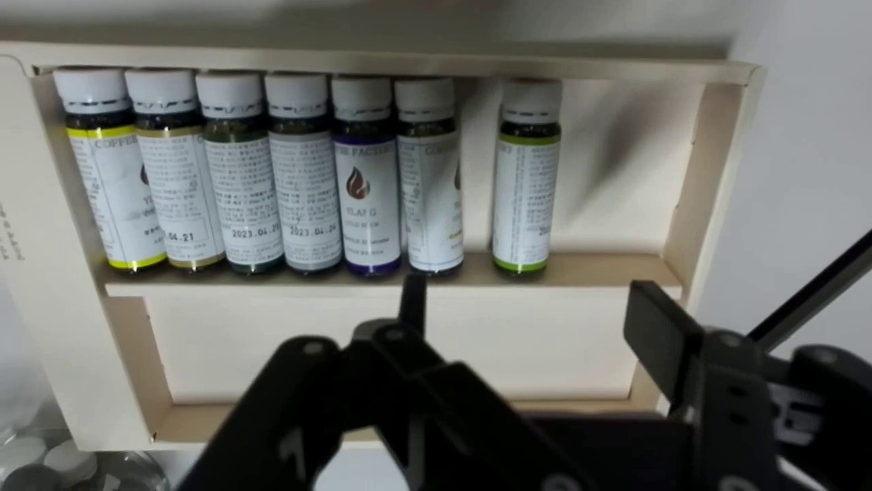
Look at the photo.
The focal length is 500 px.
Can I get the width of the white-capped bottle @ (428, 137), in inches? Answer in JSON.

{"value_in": 0.9}

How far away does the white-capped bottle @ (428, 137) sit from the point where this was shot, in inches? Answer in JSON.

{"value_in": 7.2}

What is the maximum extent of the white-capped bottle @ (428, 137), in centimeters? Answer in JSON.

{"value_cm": 7.8}

